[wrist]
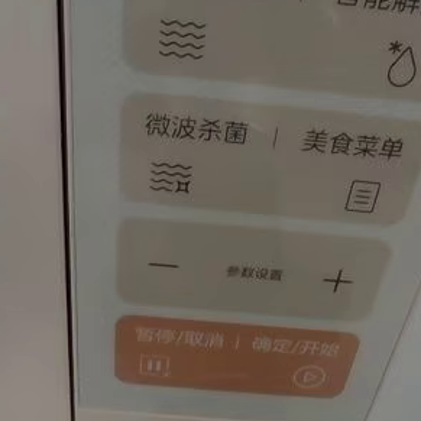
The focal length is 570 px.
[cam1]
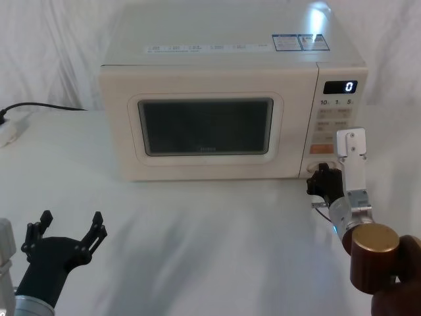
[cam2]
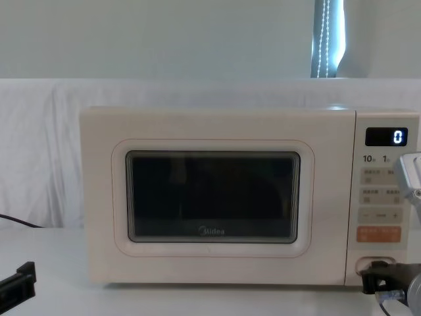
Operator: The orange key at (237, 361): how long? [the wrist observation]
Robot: 5.8cm.
